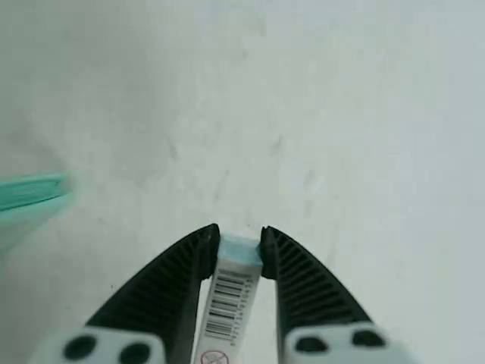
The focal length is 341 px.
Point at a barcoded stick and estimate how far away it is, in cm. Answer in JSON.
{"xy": [229, 291], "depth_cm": 12.9}
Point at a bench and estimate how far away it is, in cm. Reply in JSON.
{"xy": [318, 99], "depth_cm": 24.6}
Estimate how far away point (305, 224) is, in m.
0.27
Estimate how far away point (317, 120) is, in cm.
25.0
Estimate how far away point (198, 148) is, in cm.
24.9
